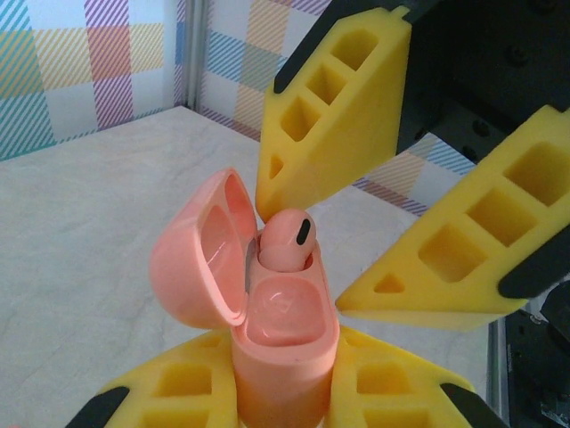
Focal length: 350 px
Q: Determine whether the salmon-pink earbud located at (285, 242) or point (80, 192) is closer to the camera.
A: salmon-pink earbud located at (285, 242)
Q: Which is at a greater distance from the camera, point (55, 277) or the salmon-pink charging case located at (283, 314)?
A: point (55, 277)
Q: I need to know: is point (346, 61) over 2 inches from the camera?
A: Yep
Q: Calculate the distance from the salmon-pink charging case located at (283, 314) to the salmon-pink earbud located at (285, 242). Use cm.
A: 2.1
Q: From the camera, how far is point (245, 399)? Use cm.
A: 6.7
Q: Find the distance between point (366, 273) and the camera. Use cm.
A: 8.0
